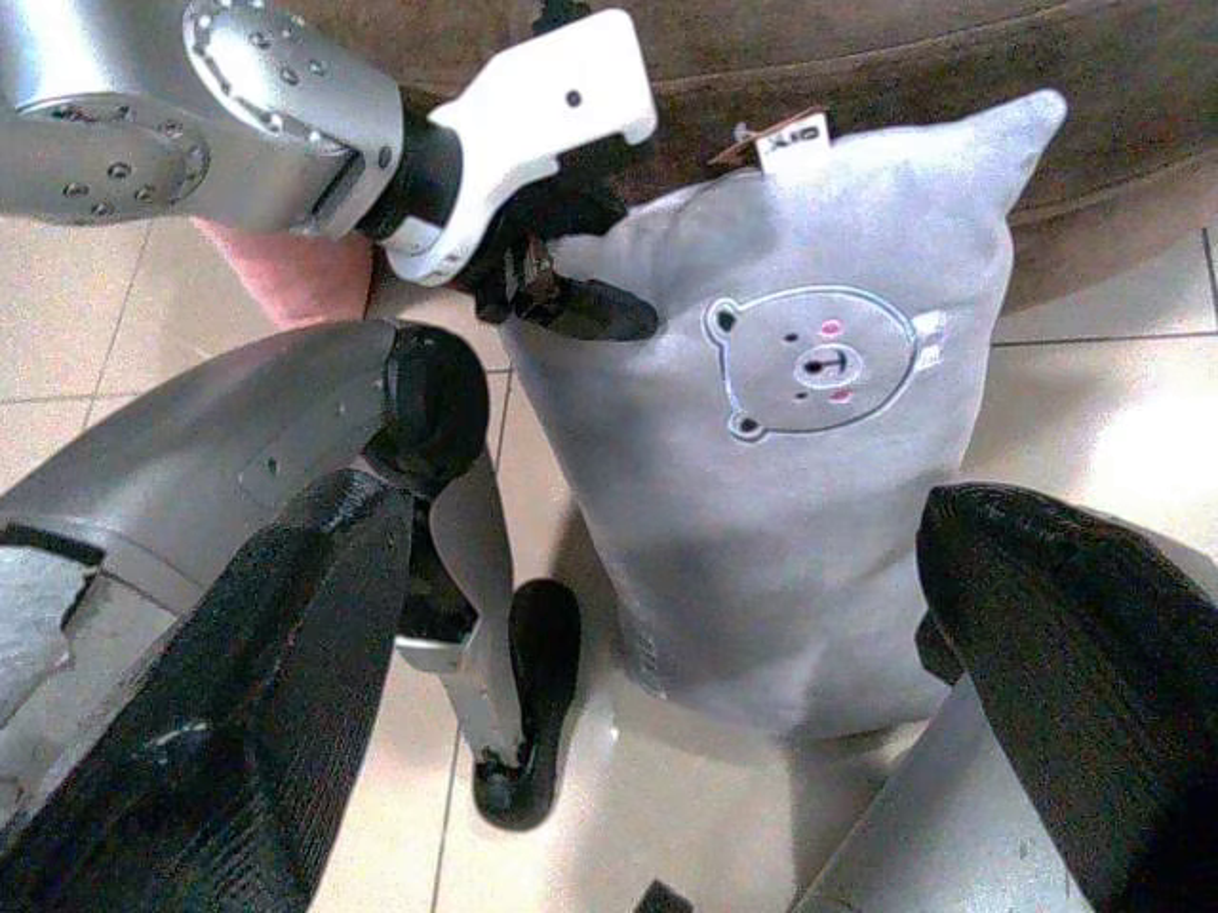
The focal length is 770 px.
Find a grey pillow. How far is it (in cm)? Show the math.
Pixel: (754, 451)
Edge pixels: (509, 328), (971, 424)
Apparent size = √((971 - 509)² + (424 - 328)²) = 472 px
Real size ≈ 22.6 cm
Distance = focal length × real size / apparent size = 770 × 22.6 / 472 = 36.9 cm
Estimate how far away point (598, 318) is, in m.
0.316
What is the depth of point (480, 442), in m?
0.441
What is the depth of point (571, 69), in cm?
25.4
